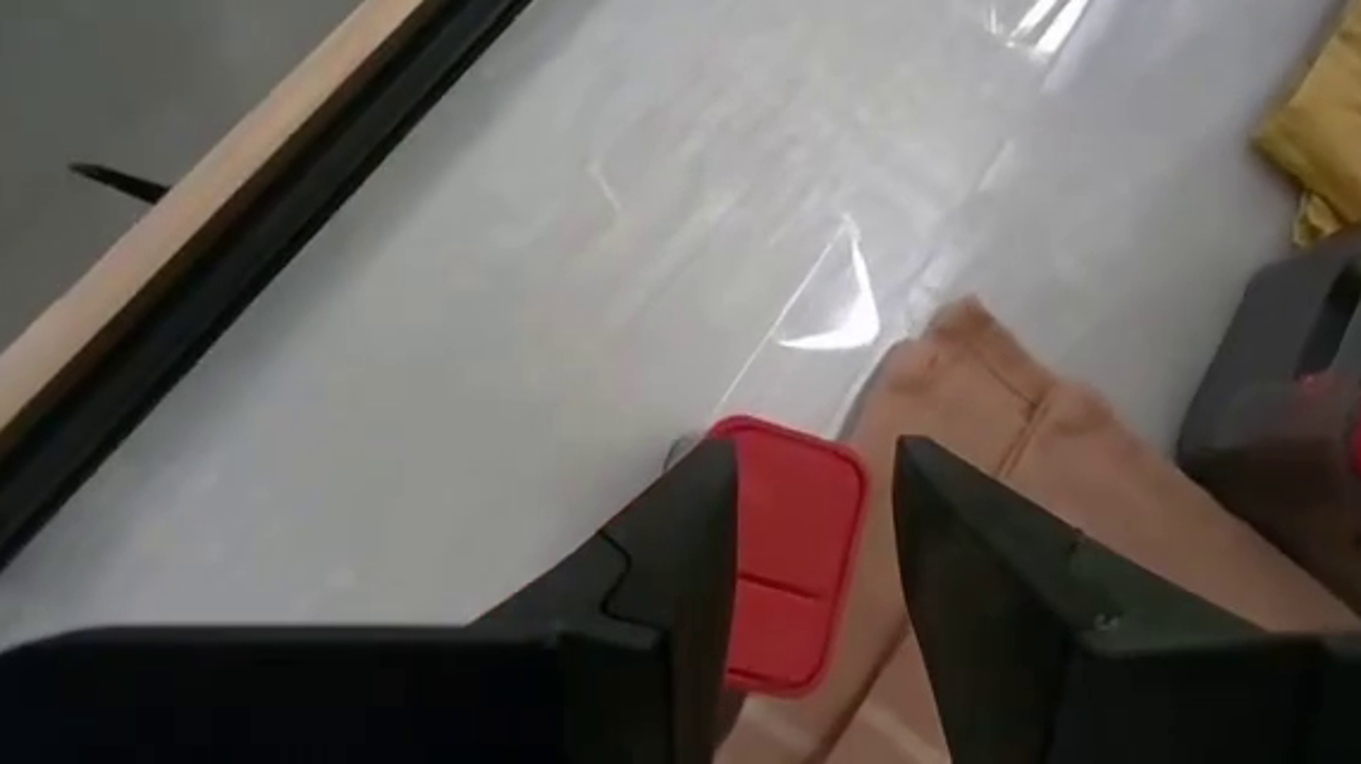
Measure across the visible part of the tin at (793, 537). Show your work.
Actual span: about 6.7 cm
Edges: (786, 429), (804, 691)
Apparent span = sqrt((804 - 786)^2 + (691 - 429)^2) = 263 px
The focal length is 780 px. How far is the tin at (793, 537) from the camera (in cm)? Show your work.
Depth = focal length * actual span / apparent span = 780 * 6.7 / 263 = 19.9 cm
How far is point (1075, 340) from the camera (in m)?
0.323
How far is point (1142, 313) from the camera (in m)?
0.332
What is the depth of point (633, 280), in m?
0.288
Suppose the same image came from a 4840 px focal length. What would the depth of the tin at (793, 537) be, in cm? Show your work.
Depth = focal length * actual span / apparent span = 4840 * 6.7 / 263 = 123.3 cm
